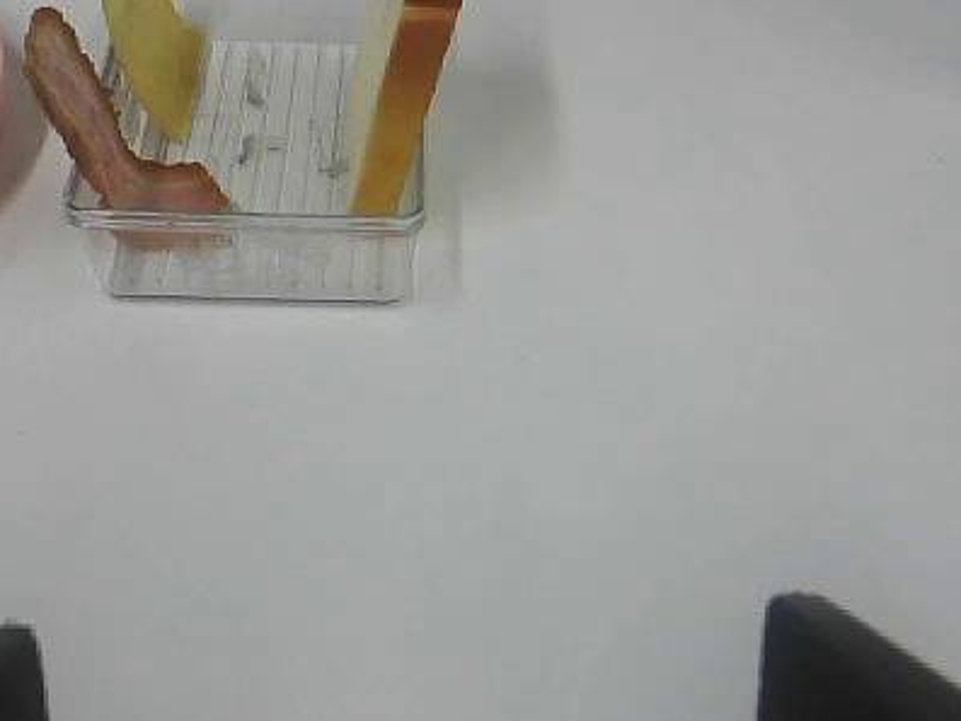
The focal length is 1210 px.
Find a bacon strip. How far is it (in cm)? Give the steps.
Pixel: (64, 83)
Endpoints: (24, 47), (178, 211)
Size in the image = sqrt((178 - 24)^2 + (211 - 47)^2) = 225 px
True size: about 7.9 cm
Distance = focal length * true size / size in the image = 1210 * 7.9 / 225 = 42.5 cm
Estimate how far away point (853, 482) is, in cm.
42.0
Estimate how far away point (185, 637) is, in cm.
38.2
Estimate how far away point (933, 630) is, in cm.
38.4
